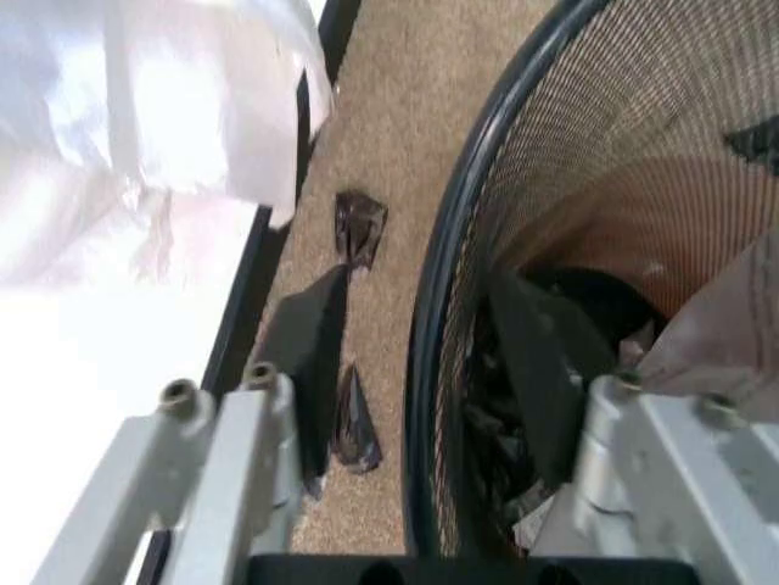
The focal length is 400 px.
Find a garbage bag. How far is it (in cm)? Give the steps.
Location: (360, 216)
Edges: (335, 230), (382, 230)
Size in the image = 382 - 335 = 47 px
Actual size ≈ 4.6 cm
Distance = focal length × actual size / size in the image = 400 × 4.6 / 47 = 39.1 cm
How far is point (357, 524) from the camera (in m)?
0.360
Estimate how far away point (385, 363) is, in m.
0.371
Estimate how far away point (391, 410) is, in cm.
37.1
